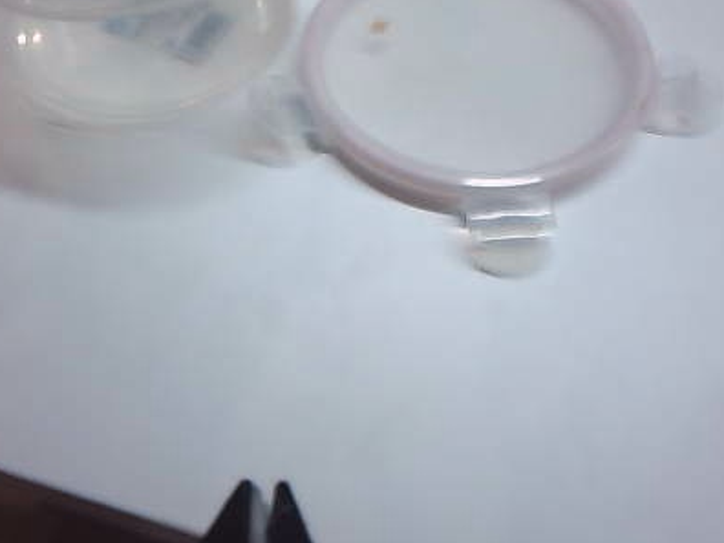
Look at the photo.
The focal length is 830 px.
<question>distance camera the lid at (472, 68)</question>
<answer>approx. 14.9 inches</answer>
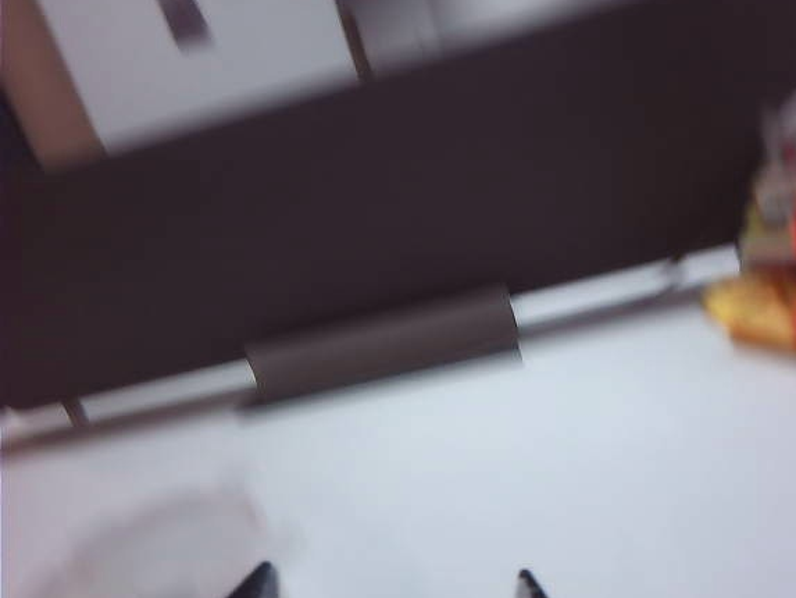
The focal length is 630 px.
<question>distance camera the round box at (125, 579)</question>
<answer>approx. 17.5 inches</answer>
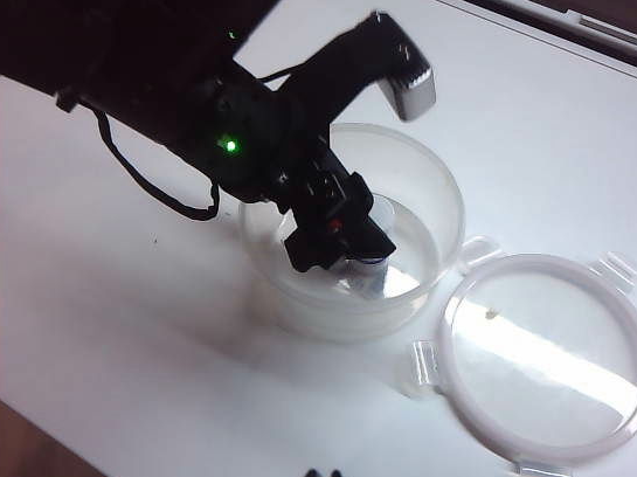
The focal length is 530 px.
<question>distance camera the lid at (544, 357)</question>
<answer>approx. 15.5 inches</answer>
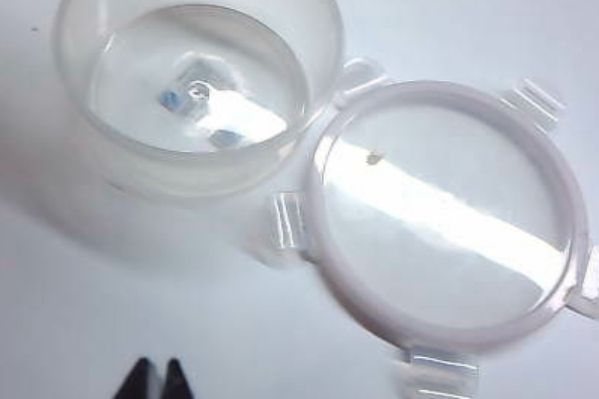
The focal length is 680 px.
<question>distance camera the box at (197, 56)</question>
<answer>approx. 17.4 inches</answer>
